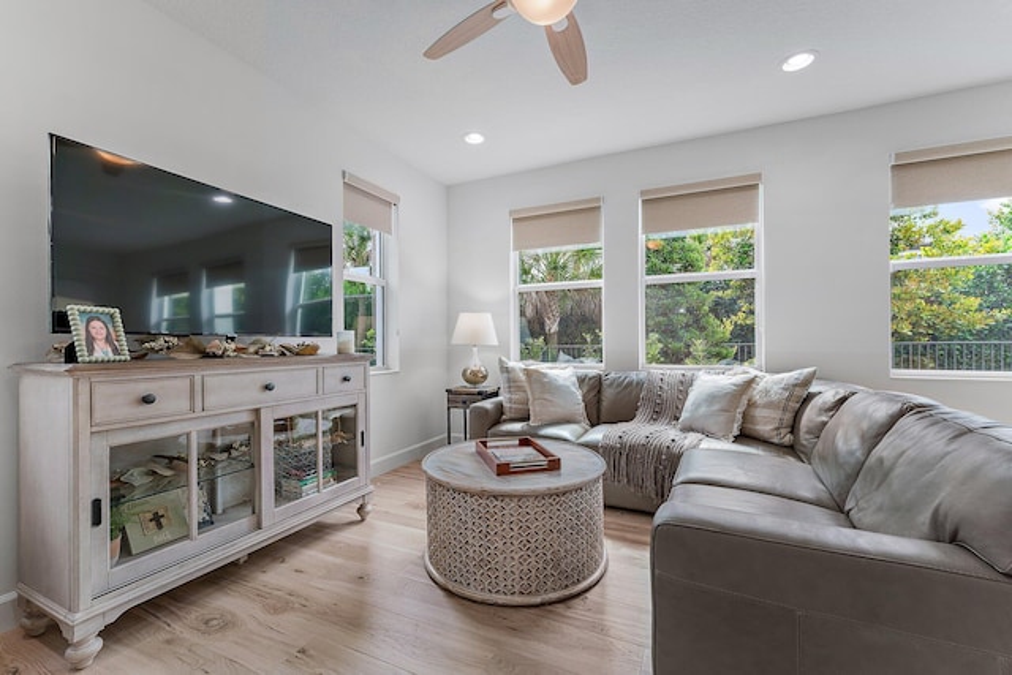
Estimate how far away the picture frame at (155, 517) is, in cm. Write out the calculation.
Edges: (123, 530), (187, 512)
Real span ≈ 25.2 cm
Span in pixels = √((187 - 123)² + (530 - 512)²) = 66 px
Focal length ≈ 440 px
Distance from the camera = focal length × real span / span in pixels = 440 × 25.2 / 66 = 168.0 cm
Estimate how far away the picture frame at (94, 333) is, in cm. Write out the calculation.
Edges: (66, 306), (129, 359)
Real span ≈ 28.5 cm
Span in pixels = √((129 - 66)² + (359 - 306)²) = 82 px
Distance from the camera = focal length × real span / span in pixels = 440 × 28.5 / 82 = 152.9 cm
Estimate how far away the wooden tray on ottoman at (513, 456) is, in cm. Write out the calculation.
Edges: (480, 458), (555, 454)
Real span ≈ 34.1 cm
Span in pixels = √((555 - 480)² + (458 - 454)²) = 75 px
Distance from the camera = focal length × real span / span in pixels = 440 × 34.1 / 75 = 200.1 cm
